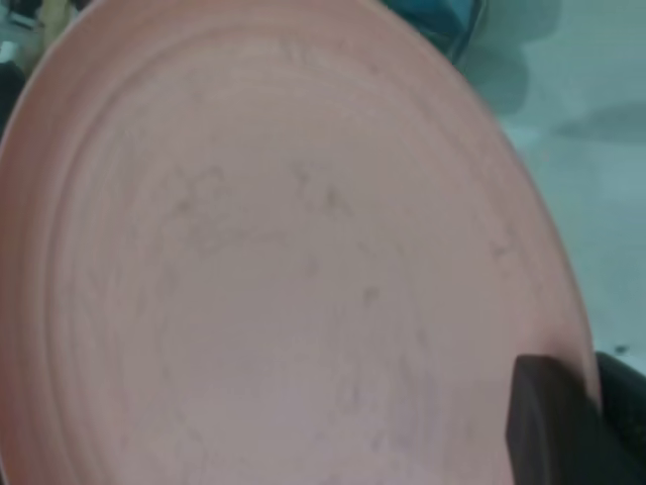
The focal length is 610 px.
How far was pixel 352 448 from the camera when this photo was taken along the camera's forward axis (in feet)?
0.501

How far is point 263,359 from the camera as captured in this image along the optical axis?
0.545 ft

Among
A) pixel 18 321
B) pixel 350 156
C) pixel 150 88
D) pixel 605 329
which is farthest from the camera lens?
pixel 605 329

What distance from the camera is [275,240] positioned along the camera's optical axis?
16.3 cm

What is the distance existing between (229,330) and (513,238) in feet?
0.271

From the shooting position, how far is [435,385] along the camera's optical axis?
14.1cm

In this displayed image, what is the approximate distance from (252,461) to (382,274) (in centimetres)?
6.5

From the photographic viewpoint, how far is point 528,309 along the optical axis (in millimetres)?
126

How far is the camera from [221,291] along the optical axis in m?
0.173

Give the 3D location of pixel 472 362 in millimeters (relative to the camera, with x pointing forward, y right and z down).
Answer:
(135, 34, 25)

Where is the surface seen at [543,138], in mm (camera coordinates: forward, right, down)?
(290, 106, -51)

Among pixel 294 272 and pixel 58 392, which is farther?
pixel 58 392

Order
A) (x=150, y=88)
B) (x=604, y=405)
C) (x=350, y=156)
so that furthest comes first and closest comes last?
(x=150, y=88)
(x=350, y=156)
(x=604, y=405)

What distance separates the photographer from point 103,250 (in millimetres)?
197

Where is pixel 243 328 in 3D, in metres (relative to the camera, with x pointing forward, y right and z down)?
(0.169, -0.020, 0.022)

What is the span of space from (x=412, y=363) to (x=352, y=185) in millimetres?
45

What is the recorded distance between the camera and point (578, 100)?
27.8cm

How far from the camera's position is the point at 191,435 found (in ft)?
0.586

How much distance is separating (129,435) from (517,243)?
13.3 cm

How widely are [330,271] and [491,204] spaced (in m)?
0.044

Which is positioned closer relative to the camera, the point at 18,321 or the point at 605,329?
the point at 18,321

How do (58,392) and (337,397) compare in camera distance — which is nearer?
(337,397)

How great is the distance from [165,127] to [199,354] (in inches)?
2.64
